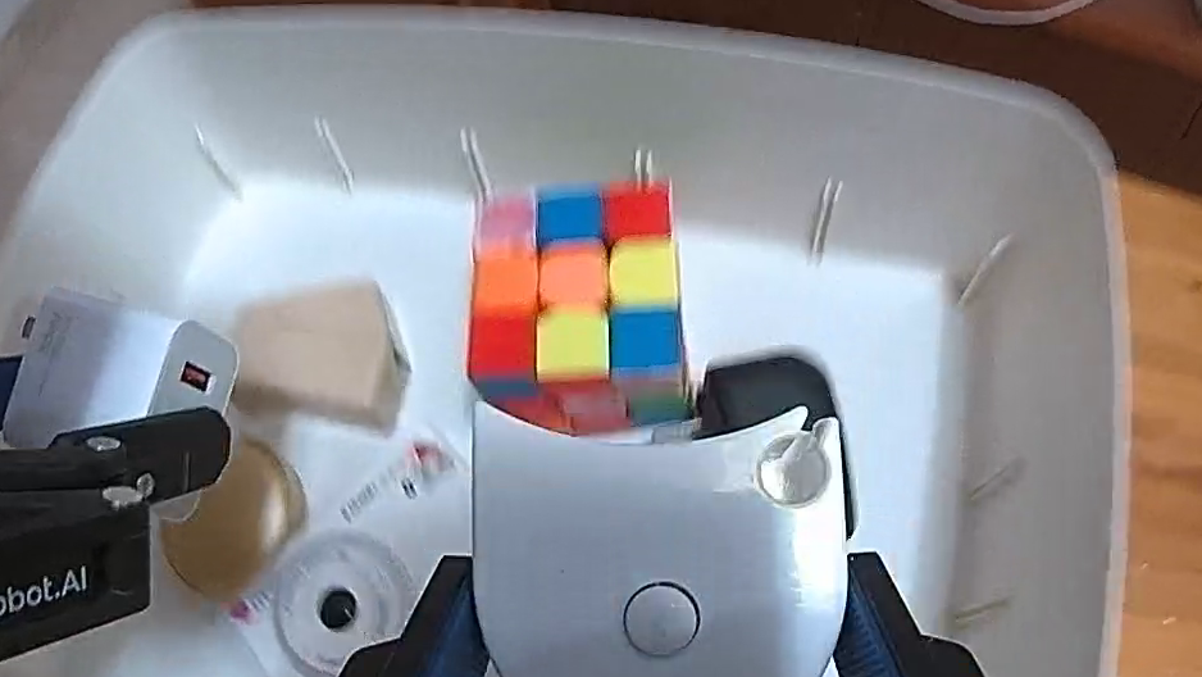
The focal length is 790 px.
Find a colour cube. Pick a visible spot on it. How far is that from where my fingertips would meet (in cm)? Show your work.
Where the fingertips would meet: at (669, 587), depth ~ 12.9 cm
Colour cube: at (576, 345), depth ~ 18.8 cm
Forward = object depth - fingertip depth = 18.8 - 12.9 = 5.9 cm
Right of the fingertips ~ -2.2 cm
Down from the fingertips ~ -4.2 cm
Distance = sqrt(forward**2 + right**2 + down**2) = sqrt(5.9**2 + (-2.2)**2 + (-4.2)**2) = 7.6 cm
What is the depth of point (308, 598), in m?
0.194
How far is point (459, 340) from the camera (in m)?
0.249
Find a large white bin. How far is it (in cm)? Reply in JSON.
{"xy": [191, 189], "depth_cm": 25.6}
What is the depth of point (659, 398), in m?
0.203
